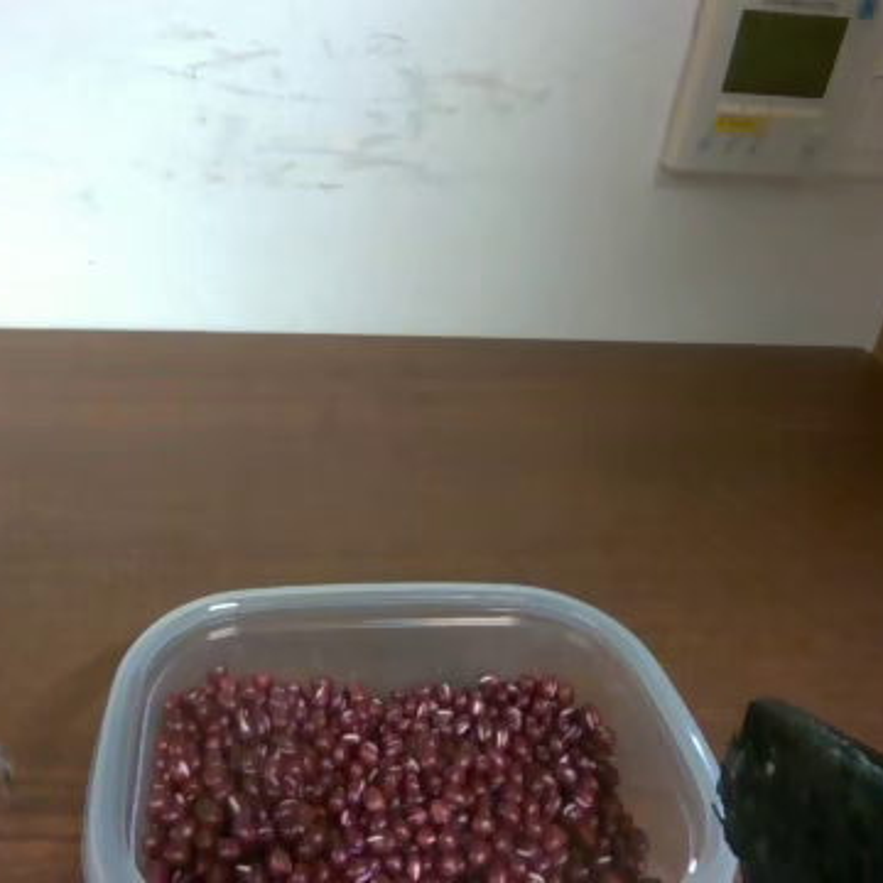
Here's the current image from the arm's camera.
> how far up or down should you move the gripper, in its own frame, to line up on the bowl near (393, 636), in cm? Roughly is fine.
Down 10 cm
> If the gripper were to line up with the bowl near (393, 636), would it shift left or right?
Right
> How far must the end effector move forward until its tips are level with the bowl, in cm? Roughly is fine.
Approximately 14 cm
